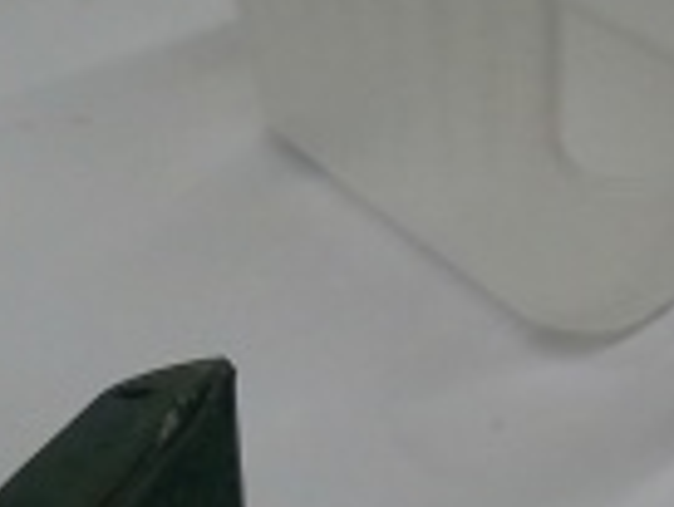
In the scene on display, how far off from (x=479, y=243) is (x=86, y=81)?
0.475 feet

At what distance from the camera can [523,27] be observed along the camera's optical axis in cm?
18.6

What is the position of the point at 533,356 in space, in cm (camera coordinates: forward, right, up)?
(23.6, 4.5, -2.3)

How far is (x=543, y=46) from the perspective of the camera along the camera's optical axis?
0.604ft

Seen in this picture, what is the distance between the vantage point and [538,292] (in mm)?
232

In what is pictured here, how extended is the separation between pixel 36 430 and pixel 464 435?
0.288ft

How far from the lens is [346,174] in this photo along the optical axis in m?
0.272

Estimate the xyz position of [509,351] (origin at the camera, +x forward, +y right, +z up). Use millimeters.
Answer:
(238, 39, -22)

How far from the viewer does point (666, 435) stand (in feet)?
0.710

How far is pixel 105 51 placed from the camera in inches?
13.46

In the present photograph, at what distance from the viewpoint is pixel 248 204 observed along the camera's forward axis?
28.3 centimetres

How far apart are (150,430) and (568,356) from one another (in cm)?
16.4

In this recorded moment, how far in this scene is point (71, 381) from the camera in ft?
0.786

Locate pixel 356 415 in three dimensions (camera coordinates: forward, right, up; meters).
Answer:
(0.226, 0.005, -0.034)

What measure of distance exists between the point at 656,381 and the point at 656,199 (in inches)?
1.86

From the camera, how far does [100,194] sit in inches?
11.39
